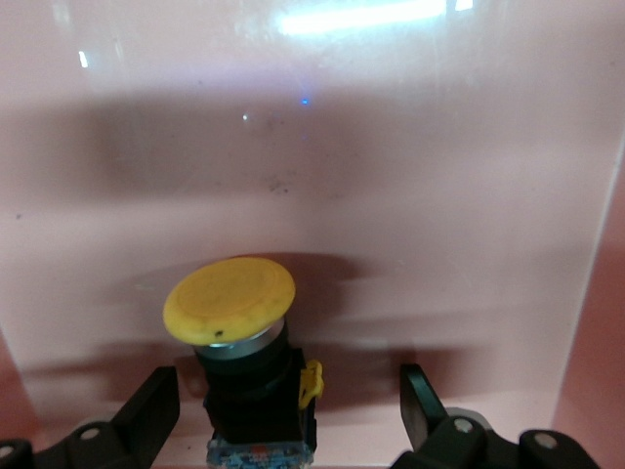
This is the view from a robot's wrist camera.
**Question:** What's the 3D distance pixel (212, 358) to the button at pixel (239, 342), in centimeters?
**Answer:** Just about 1.1 cm.

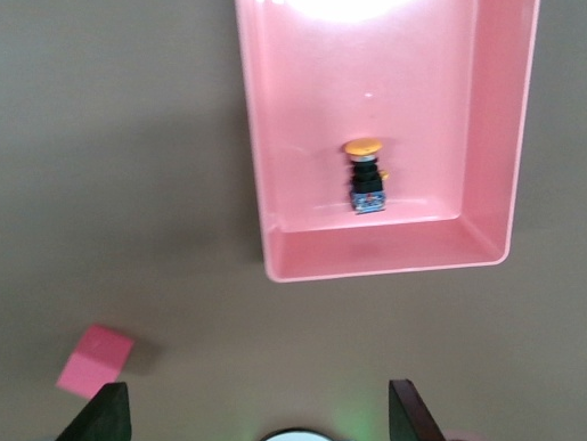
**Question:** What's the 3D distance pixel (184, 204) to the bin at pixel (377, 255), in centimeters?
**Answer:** Just about 22.9 cm.

